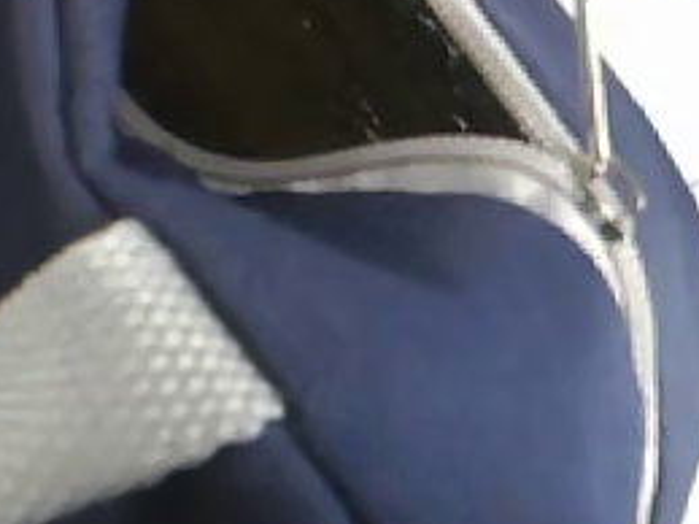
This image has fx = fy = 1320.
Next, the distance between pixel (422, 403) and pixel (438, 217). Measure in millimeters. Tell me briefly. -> Pixel (422, 403) and pixel (438, 217) sit about 20 millimeters from each other.
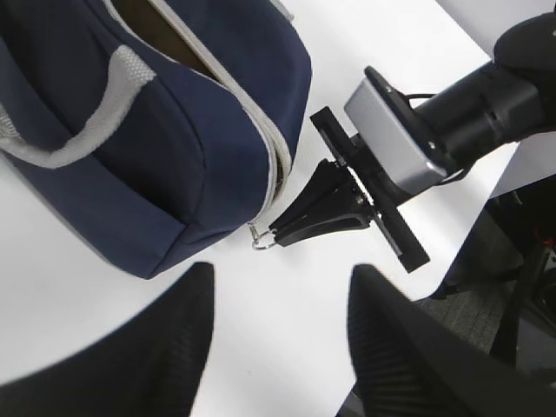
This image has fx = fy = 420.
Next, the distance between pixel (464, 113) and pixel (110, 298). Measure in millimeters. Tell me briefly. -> Pixel (464, 113) and pixel (110, 298) sit about 261 millimeters from each other.
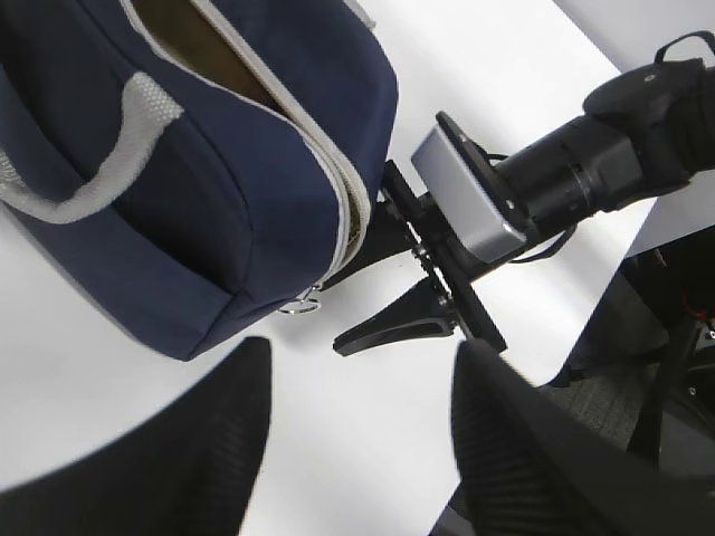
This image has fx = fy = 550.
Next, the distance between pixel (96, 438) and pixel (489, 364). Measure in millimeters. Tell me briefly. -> Pixel (96, 438) and pixel (489, 364) sit about 258 millimeters from each other.
